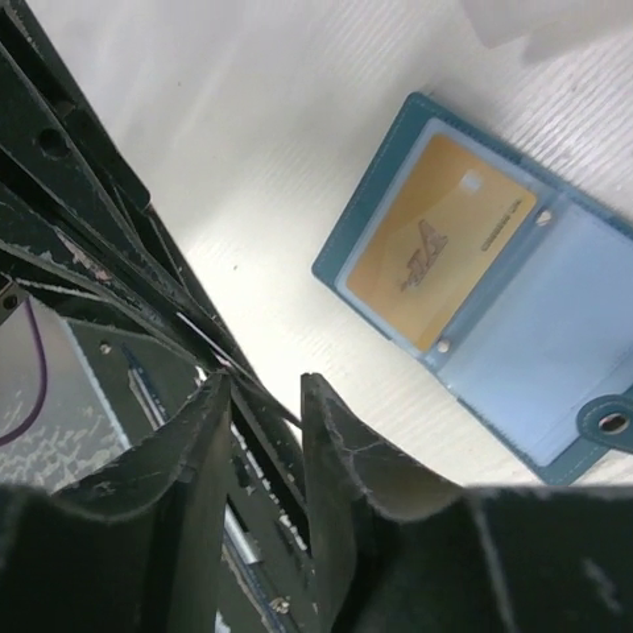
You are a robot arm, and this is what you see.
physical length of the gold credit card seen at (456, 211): 8.5 centimeters
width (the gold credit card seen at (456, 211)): 5.3 centimeters
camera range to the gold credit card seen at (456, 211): 24.8 centimeters
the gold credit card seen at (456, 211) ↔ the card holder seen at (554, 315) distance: 5.9 centimeters
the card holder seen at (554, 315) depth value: 23.1 centimeters
